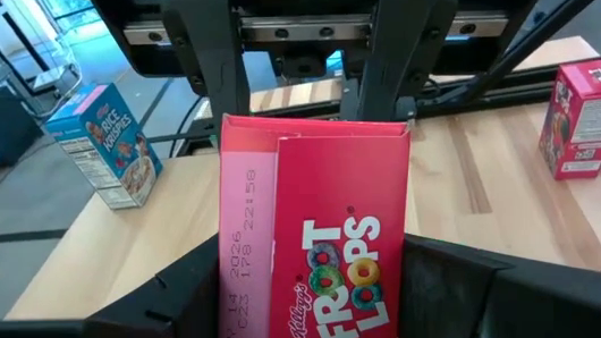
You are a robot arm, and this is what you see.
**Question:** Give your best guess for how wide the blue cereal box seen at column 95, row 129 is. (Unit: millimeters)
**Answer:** 85

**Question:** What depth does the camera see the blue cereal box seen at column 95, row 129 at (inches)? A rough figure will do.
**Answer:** 15

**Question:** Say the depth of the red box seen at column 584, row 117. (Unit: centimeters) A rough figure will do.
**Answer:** 41

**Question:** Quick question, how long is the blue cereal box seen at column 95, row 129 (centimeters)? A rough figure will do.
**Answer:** 14

